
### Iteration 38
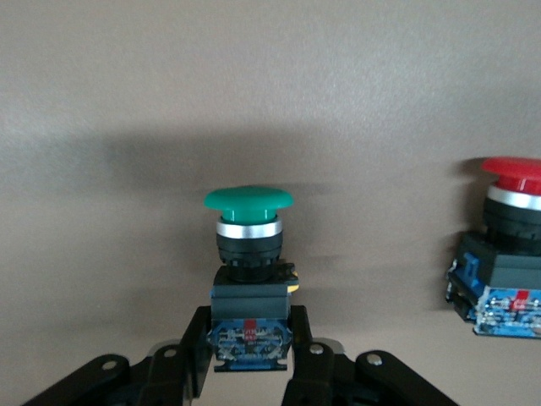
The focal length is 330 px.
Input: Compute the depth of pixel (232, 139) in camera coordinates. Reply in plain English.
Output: The camera is separated from pixel (232, 139) by 152 millimetres.
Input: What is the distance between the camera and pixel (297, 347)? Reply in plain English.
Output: The camera is separated from pixel (297, 347) by 122 millimetres.

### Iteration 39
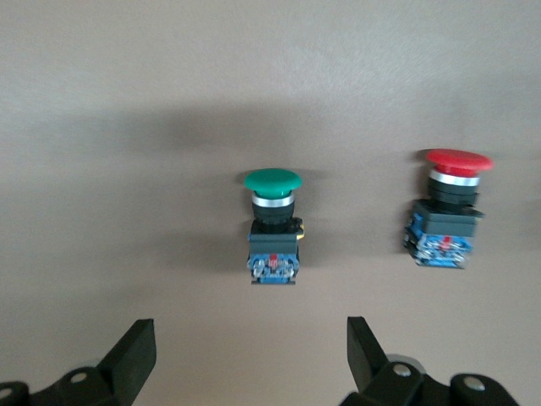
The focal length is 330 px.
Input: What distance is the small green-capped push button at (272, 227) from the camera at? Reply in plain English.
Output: In this image, the depth of the small green-capped push button at (272, 227) is roughly 222 millimetres.
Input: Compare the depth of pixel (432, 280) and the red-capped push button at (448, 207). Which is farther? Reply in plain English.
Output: Of pixel (432, 280) and the red-capped push button at (448, 207), the more remote from the camera is pixel (432, 280).
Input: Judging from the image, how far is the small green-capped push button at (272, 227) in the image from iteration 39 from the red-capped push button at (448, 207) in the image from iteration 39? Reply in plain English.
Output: Going straight from the small green-capped push button at (272, 227) in the image from iteration 39 to the red-capped push button at (448, 207) in the image from iteration 39 covers 116 millimetres.
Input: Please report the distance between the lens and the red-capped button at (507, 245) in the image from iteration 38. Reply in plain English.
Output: The z-distance from the camera to the red-capped button at (507, 245) in the image from iteration 38 is 139 millimetres.
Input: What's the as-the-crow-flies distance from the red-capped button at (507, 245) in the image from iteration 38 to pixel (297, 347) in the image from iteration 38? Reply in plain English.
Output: A string stretched from the red-capped button at (507, 245) in the image from iteration 38 to pixel (297, 347) in the image from iteration 38 would measure 99 millimetres.
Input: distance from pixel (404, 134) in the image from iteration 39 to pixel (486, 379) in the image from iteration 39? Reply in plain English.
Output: Pixel (404, 134) in the image from iteration 39 and pixel (486, 379) in the image from iteration 39 sit about 165 millimetres from each other.
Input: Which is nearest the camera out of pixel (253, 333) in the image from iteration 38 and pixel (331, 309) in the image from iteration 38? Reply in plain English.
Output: Between pixel (253, 333) in the image from iteration 38 and pixel (331, 309) in the image from iteration 38, the lens is nearest to pixel (253, 333) in the image from iteration 38.
